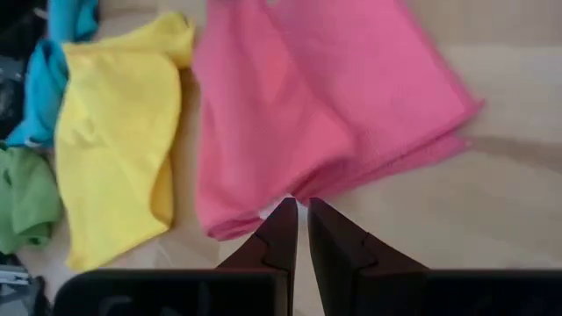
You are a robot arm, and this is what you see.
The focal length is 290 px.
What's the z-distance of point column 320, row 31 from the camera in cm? 19.4
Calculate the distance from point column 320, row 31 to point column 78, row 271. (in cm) 39.5
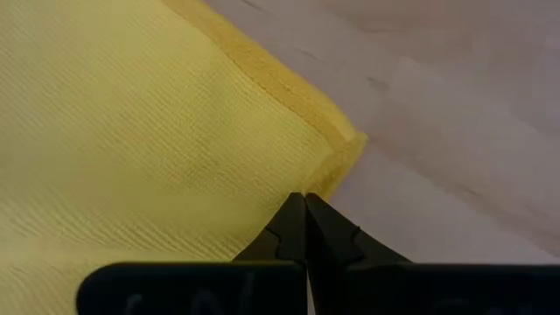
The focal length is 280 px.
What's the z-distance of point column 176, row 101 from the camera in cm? 11.5
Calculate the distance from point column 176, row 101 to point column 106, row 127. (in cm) 2.9
